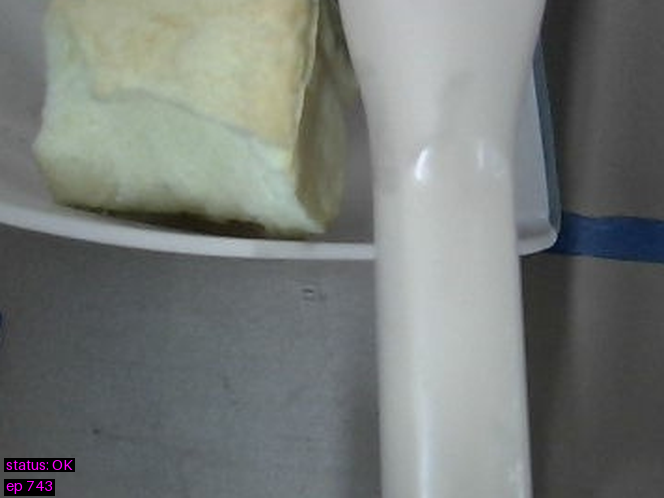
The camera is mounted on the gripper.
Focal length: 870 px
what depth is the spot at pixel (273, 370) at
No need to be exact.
21 cm

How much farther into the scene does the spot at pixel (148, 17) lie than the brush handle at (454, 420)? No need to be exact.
4 cm

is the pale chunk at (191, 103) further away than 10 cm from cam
Yes

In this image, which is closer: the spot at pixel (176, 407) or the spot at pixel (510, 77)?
The spot at pixel (510, 77)

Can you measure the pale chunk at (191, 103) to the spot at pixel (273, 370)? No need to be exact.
7 cm

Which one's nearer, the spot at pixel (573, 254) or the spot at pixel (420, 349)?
The spot at pixel (420, 349)

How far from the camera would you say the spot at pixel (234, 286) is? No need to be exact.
21 cm

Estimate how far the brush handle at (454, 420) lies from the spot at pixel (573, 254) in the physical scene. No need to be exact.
8 cm

